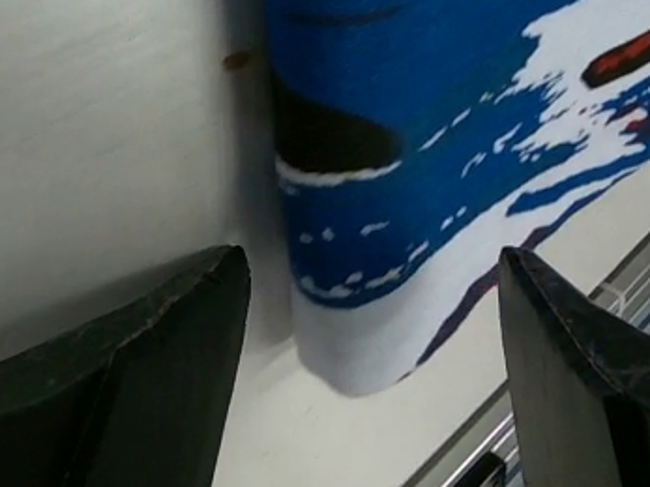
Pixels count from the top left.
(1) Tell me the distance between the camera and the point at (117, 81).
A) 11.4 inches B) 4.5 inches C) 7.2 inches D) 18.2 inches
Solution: B
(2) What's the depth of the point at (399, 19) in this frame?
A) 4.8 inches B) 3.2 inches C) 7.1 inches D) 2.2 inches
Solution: A
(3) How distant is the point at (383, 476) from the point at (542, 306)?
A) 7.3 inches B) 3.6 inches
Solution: A
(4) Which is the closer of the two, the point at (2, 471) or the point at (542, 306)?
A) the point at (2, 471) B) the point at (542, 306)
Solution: A
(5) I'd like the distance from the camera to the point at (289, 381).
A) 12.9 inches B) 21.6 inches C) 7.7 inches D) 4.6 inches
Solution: C
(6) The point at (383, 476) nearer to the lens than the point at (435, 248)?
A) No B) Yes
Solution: A
